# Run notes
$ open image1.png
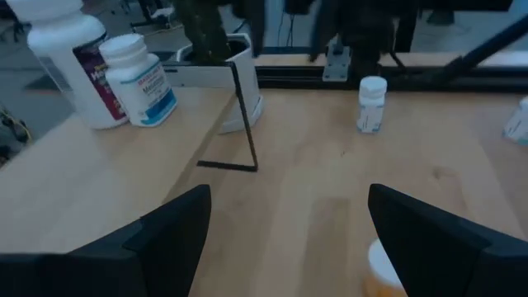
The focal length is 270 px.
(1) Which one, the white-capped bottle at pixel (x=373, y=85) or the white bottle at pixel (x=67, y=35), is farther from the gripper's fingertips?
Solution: white-capped bottle
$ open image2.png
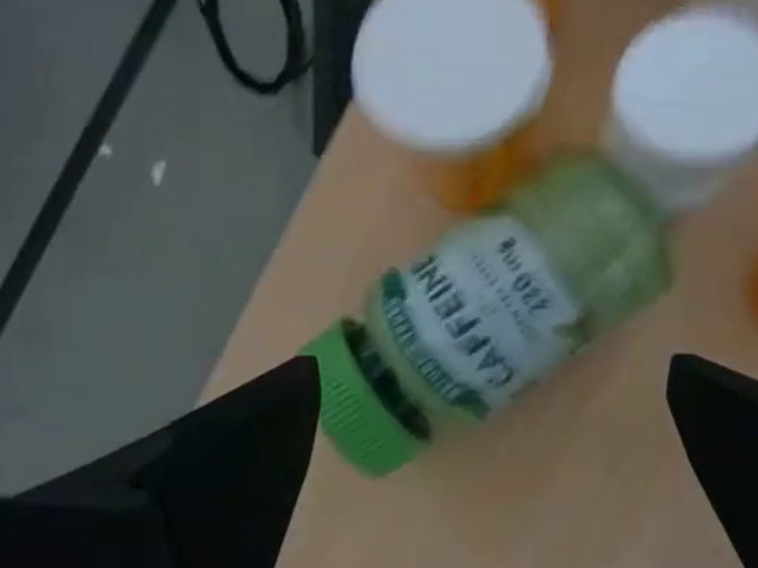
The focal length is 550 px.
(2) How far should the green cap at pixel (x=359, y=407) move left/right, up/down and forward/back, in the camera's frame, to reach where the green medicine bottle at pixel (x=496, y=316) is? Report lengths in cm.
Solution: 3.1 right, then 2.1 up, then 0.8 back
